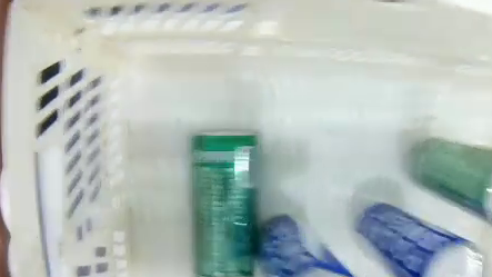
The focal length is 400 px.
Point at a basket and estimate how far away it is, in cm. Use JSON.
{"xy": [108, 50], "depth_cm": 25.5}
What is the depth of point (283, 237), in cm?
29.0
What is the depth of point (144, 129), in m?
0.31
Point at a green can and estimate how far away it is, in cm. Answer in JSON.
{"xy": [224, 155], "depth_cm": 28.5}
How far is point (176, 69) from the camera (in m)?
0.31
